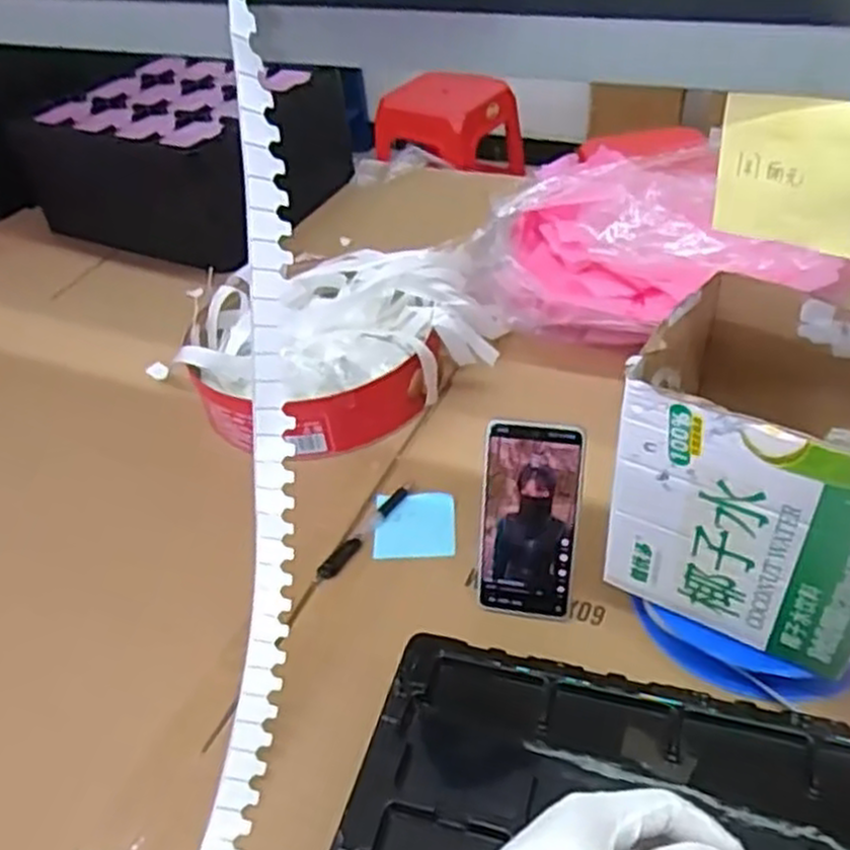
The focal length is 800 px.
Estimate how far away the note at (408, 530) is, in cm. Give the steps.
Edge pixels: (373, 529), (455, 529)
Physical size across the view ≈ 7.9 cm
Size in the image = 455 − 373 = 82 px
Distance from the camera = focal length × physical size / size in the image = 800 × 7.9 / 82 = 77.1 cm
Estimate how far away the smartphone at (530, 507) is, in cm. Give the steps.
Edge pixels: (536, 423), (517, 614)
Physical size across the view ≈ 15.9 cm
Size in the image = √((536 − 517)² + (614 − 423)²) = 192 px
Distance from the camera = focal length × physical size / size in the image = 800 × 15.9 / 192 = 66.2 cm
